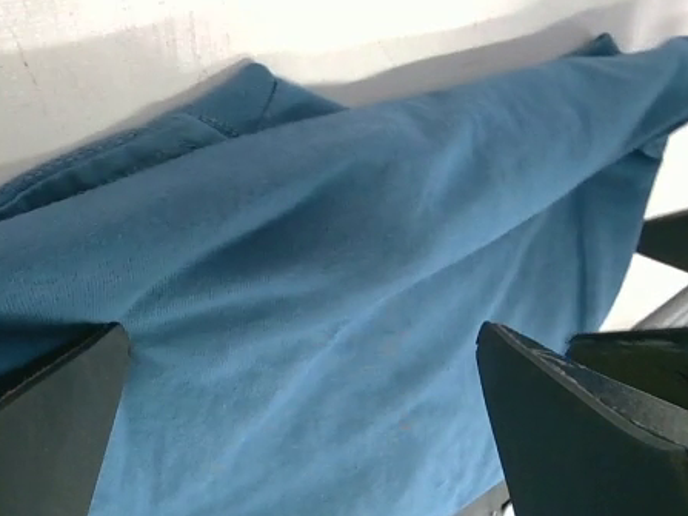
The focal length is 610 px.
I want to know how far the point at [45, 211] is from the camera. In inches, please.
4.3 inches

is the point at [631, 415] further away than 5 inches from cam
no

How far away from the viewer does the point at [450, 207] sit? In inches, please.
6.4 inches

